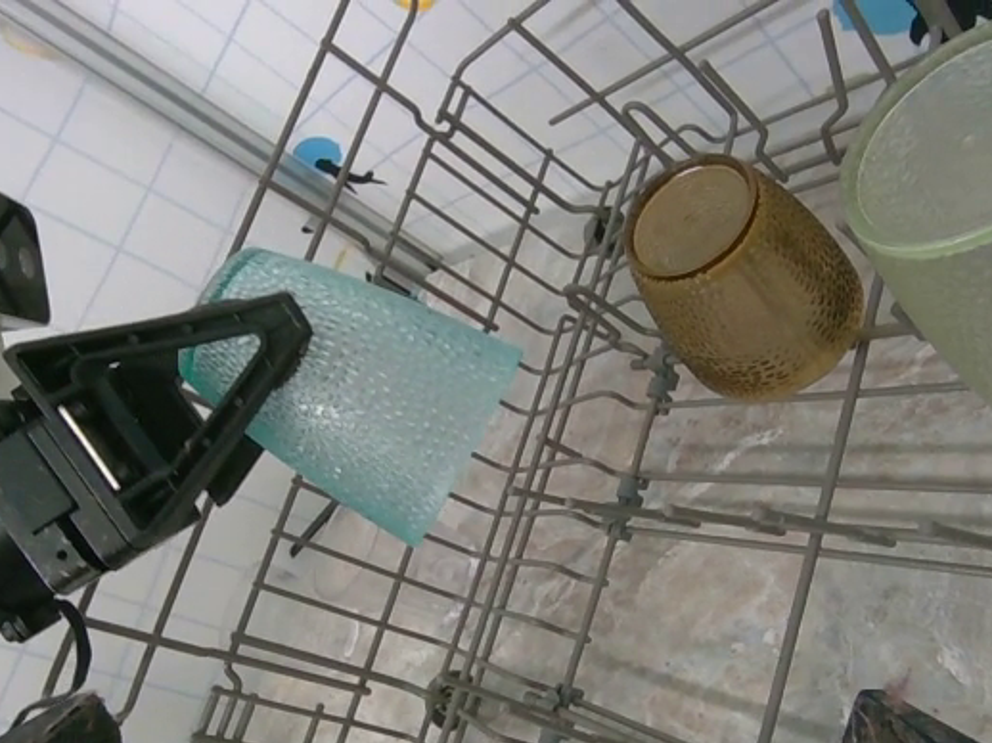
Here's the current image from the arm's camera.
If the image were mirrored left-to-right, which side would the blue cup seen at (362, 410) be on relative to the green cup seen at (971, 213), left or right? Answer: Right
With pixel columns counted from the left edge, is the centre column minus the amber cup seen at (742, 269)'s column negative or positive? Answer: Negative
If one sentence says the amber cup seen at (742, 269) is not left of centre and another says the amber cup seen at (742, 269) is not right of centre, which sentence is wrong, the first or the second? Answer: The second
Hauling the green cup seen at (971, 213) over to the blue cup seen at (362, 410), which side of the green cup seen at (971, 213) is the leading side, left or right? Answer: Left
Cropping slivers off the image's lower edge, which object is lost sooner, the blue cup seen at (362, 410) or the green cup seen at (971, 213)? Answer: The blue cup
